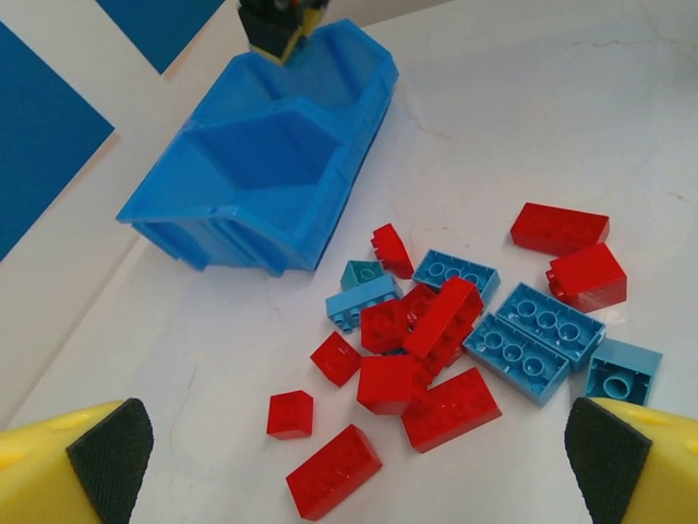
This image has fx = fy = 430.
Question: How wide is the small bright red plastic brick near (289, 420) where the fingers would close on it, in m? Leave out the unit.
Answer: 0.036

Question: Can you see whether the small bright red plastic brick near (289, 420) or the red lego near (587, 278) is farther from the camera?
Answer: small bright red plastic brick

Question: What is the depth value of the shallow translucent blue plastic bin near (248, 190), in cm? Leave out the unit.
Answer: 60.4

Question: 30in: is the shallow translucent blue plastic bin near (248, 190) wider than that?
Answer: no

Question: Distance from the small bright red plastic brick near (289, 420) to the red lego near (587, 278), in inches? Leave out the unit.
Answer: 9.5

